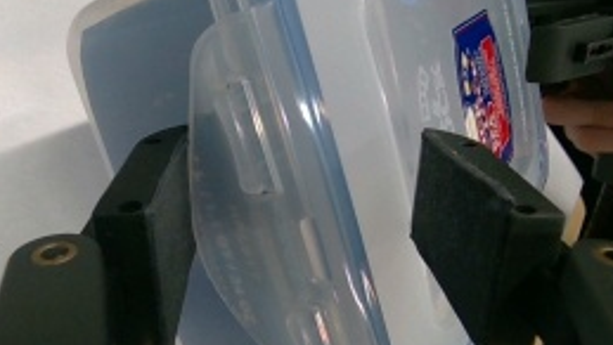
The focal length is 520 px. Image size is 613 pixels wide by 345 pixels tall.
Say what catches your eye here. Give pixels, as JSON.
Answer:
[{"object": "box", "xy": [363, 76]}]

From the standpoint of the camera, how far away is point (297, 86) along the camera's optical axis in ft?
0.30

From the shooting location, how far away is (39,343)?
0.186 ft

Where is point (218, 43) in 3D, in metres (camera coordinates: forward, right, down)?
(0.094, -0.016, -0.024)

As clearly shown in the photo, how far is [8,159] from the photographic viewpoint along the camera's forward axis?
0.14 m

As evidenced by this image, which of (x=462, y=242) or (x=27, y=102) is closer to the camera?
(x=462, y=242)

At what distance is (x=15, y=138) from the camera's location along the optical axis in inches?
5.62

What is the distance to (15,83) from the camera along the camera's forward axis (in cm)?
15.1

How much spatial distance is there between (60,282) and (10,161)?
89mm

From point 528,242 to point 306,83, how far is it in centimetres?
4.4

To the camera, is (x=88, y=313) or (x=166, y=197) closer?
(x=88, y=313)

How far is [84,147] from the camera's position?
0.512 feet

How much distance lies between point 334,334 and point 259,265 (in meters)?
0.02

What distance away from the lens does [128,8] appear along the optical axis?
11.3cm

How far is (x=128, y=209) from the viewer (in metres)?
0.08

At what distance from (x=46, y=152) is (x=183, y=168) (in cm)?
6.8

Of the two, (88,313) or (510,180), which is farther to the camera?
(510,180)

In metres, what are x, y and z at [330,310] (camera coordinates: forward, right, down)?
(0.104, 0.005, 0.028)
